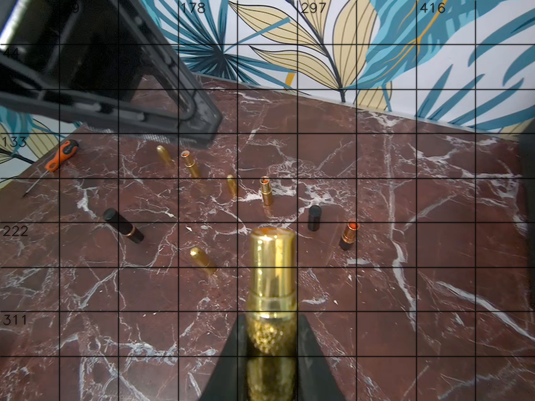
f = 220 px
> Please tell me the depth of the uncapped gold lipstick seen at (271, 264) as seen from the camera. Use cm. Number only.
7.5
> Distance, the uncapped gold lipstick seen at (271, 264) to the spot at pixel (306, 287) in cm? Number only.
28.3
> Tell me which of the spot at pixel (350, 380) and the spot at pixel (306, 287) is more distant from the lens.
spot at pixel (306, 287)
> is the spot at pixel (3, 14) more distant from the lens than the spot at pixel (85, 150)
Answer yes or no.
No.
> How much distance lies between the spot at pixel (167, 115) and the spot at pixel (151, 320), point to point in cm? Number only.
33.0
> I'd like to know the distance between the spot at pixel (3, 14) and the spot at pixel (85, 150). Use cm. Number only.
61.0
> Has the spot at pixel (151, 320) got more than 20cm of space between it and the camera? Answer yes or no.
Yes.
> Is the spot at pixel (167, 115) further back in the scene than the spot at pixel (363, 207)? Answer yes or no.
No.
